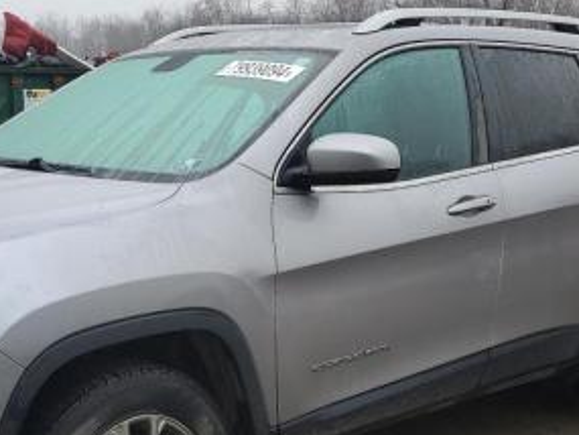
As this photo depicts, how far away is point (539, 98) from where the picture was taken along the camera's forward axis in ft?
15.1

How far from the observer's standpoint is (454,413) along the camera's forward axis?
526cm

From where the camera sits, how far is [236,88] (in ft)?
12.4

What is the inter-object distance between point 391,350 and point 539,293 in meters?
0.92

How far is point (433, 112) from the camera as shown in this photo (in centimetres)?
409

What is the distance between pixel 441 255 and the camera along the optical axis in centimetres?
391

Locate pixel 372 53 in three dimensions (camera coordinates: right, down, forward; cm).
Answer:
(28, -56, 390)

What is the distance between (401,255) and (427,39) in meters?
0.89

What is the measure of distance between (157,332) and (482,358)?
5.32 ft

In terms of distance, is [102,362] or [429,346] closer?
[102,362]

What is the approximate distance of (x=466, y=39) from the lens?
435 centimetres

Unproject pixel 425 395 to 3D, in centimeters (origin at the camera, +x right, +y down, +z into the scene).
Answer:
(49, 64, 392)

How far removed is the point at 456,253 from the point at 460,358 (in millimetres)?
404

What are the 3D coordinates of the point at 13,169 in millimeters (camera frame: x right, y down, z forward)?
(-965, -170, 3747)

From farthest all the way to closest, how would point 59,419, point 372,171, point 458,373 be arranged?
point 458,373 > point 372,171 > point 59,419

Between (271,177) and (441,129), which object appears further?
(441,129)

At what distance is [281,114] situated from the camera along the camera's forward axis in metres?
3.56

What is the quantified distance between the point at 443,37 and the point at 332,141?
3.47 ft

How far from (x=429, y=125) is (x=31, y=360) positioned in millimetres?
1926

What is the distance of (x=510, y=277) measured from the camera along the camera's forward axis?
4237 mm

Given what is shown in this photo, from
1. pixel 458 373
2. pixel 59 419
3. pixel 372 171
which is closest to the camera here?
pixel 59 419

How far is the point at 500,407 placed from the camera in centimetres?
538

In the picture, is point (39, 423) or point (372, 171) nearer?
point (39, 423)
